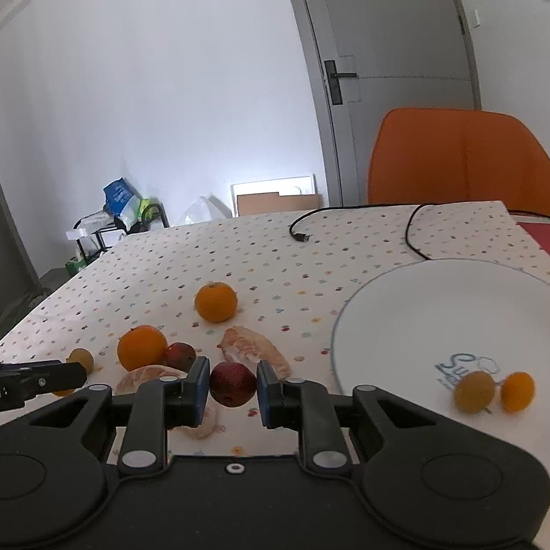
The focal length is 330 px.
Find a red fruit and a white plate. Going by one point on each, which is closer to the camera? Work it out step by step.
Red fruit: pixel (232, 382), depth ≈ 11.8 cm
White plate: pixel (423, 325), depth ≈ 21.8 cm
Comparison: 11.8 < 21.8
Answer: red fruit
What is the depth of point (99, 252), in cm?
218.1
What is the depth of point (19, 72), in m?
1.646
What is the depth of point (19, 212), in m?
2.193
